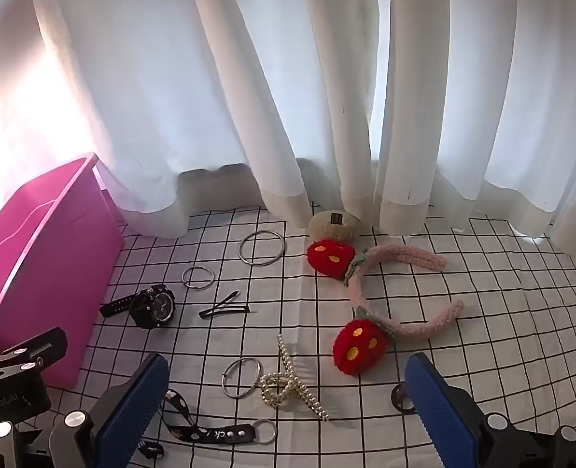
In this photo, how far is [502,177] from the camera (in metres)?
0.408

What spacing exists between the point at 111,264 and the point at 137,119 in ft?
0.825

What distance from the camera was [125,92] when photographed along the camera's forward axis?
0.336 metres

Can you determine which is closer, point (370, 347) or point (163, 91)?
point (370, 347)

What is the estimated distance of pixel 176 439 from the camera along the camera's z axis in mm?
260

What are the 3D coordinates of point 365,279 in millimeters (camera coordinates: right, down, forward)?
(107, 61, 397)

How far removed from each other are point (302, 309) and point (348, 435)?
0.549 ft

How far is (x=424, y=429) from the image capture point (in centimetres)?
24.6

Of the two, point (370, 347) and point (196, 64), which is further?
point (196, 64)

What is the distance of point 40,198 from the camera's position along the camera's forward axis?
1.429ft

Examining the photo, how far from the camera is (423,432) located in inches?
9.60

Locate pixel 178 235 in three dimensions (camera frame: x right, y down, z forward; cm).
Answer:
(-18.9, -0.1, 49.4)

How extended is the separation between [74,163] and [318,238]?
42.8 cm

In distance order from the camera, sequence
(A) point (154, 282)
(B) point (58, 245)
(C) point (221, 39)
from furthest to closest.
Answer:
(A) point (154, 282), (B) point (58, 245), (C) point (221, 39)

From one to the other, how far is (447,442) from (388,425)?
246 mm

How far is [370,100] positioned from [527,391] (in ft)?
1.379

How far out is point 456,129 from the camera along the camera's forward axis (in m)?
0.361

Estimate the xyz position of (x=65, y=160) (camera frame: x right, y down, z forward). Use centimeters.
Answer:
(-42.8, -16.4, 44.9)

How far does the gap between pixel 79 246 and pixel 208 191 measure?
24.0 cm

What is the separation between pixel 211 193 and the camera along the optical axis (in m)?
0.514

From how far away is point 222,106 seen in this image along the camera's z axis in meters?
0.410

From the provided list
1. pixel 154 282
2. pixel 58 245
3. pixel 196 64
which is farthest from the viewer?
pixel 154 282

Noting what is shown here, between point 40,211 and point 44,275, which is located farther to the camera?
point 40,211
